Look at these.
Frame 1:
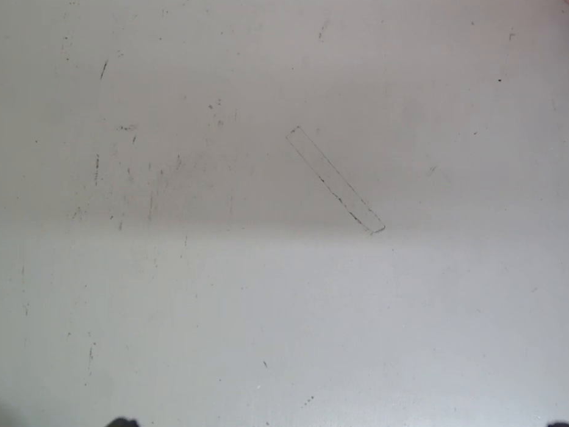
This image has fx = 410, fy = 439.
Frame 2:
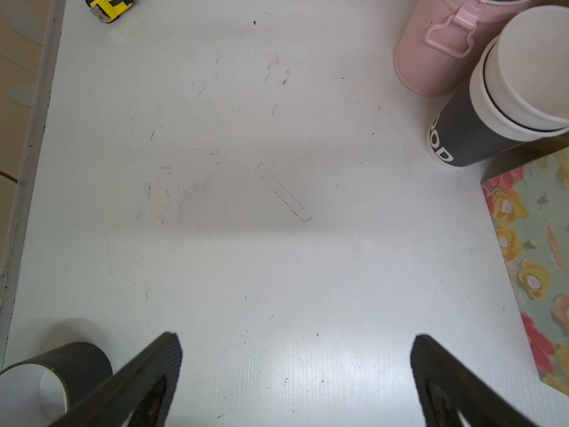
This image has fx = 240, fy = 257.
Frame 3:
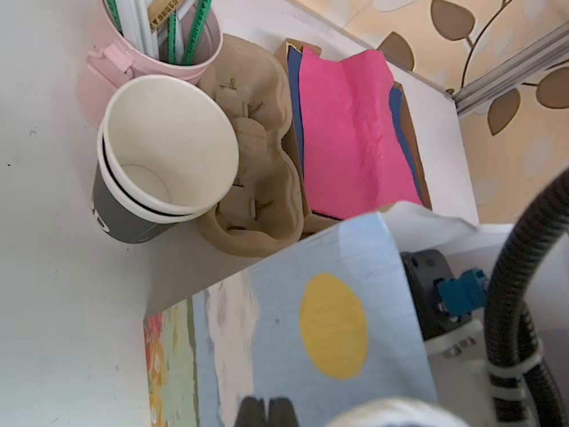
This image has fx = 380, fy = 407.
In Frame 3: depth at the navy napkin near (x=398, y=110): 19.9 inches
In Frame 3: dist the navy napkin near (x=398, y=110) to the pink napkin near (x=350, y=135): 3.7 inches
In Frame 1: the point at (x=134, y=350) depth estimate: 11.2 inches
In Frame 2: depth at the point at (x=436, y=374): 3.0 inches
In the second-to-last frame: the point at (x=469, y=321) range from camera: 10.0 inches
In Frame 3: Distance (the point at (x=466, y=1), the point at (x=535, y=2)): 4.4 inches
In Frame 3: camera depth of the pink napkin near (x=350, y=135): 18.1 inches
